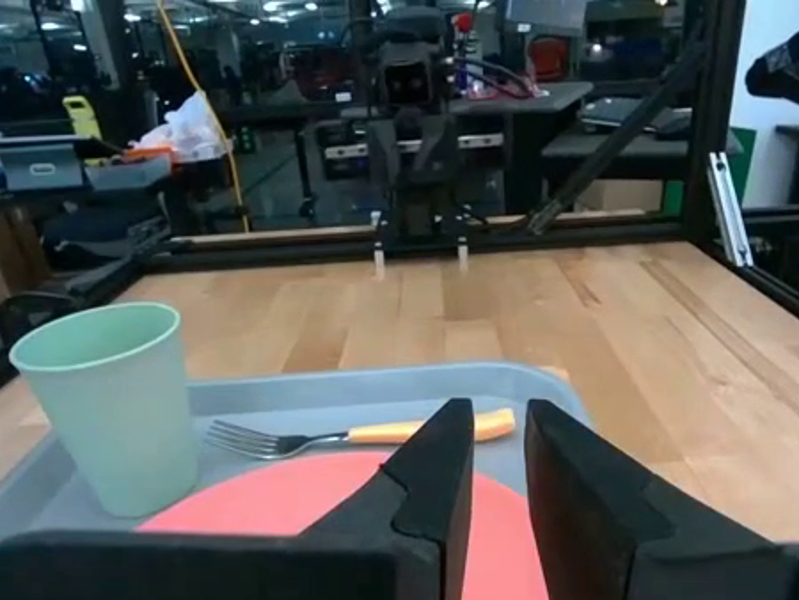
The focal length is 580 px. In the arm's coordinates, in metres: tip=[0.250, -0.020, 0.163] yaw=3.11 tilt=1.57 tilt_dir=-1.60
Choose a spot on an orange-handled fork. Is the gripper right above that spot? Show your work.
Orange-handled fork: pixel (260, 444)
Going straight down, the gripper lands: below the picture
Error right in the picture: about -0.145 m
Error up in the picture: about 0.244 m
Picture right, in the arm's axes = (cos(yaw), sin(yaw)) = (cos(3.11), sin(3.11)) = (-1.000, 0.032)
Picture up, in the arm's axes = (-sin(yaw), cos(yaw)) = (-0.032, -1.000)
Move = error right * picture right + error up * picture up = -0.145 * (-1.000, 0.032) + 0.244 * (-0.032, -1.000) = (0.137, -0.249) m
New position = tip + move = (0.250, -0.020) + (0.137, -0.249) = (0.387, -0.269) m
Length of the move = sqrt(0.137^2 + (-0.249)^2) = 0.284 m
Lined up (within 0.02 m)? 0.284 >= 0.02, so no
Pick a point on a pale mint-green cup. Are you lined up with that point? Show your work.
Pale mint-green cup: pixel (98, 363)
Going straight down, the gripper lands: below the picture
Error right in the picture: about -0.184 m
Error up in the picture: about 0.159 m
Picture right, in the arm's axes = (cos(yaw), sin(yaw)) = (cos(3.11), sin(3.11)) = (-1.000, 0.032)
Picture up, in the arm's axes = (-sin(yaw), cos(yaw)) = (-0.032, -1.000)
Move = error right * picture right + error up * picture up = -0.184 * (-1.000, 0.032) + 0.159 * (-0.032, -1.000) = (0.179, -0.165) m
New position = tip + move = (0.250, -0.020) + (0.179, -0.165) = (0.429, -0.185) m
Length of the move = sqrt(0.179^2 + (-0.165)^2) = 0.243 m
Lined up (within 0.02 m)? 0.243 >= 0.02, so no
